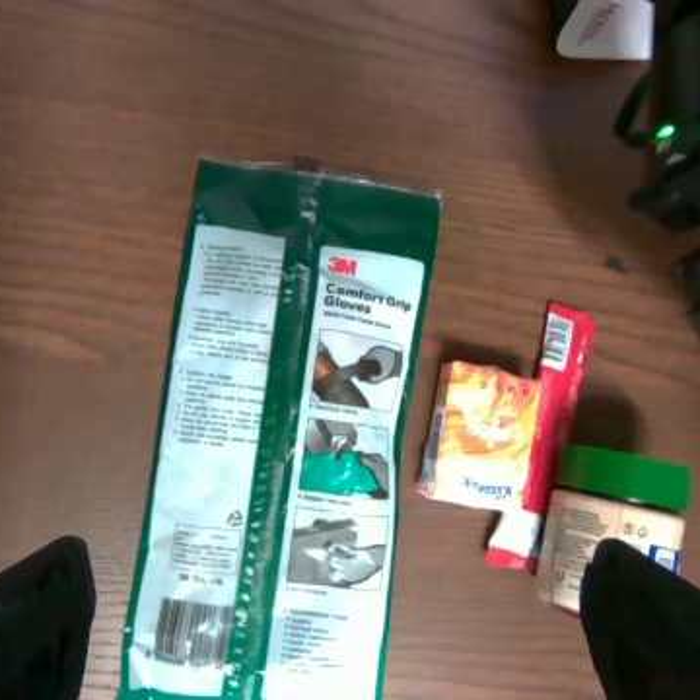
To be in line with the jar, the fingertips should slide 142 mm to the right.
Moving straight along its axis, the tool tip reaches the level of the jar after 176 mm.
